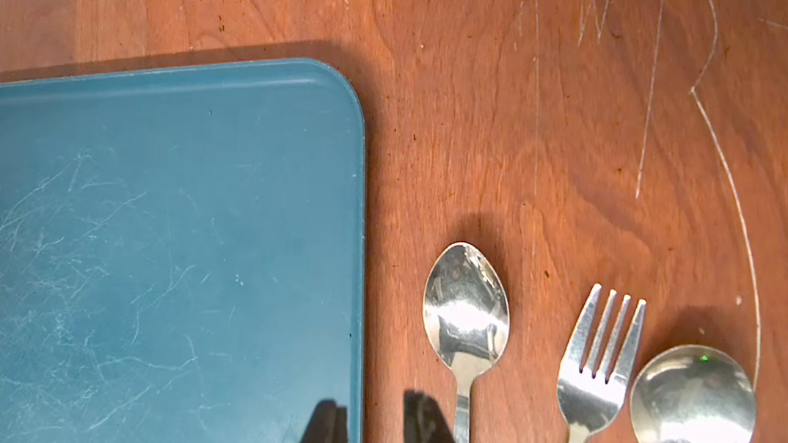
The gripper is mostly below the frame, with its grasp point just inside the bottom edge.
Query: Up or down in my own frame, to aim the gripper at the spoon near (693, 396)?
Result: In the tool frame, the vertical direction toward the spoon near (693, 396) is down.
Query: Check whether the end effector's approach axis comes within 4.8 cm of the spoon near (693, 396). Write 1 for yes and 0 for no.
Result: 0
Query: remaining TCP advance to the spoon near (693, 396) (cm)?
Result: 5.2 cm forward.
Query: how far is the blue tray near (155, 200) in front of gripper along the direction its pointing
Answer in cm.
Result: Approx. 16.5 cm.
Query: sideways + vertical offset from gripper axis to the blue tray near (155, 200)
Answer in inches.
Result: The alignment correction needed for the blue tray near (155, 200) in the end effector's frame is 4.9 in to the left and 2.1 in down.
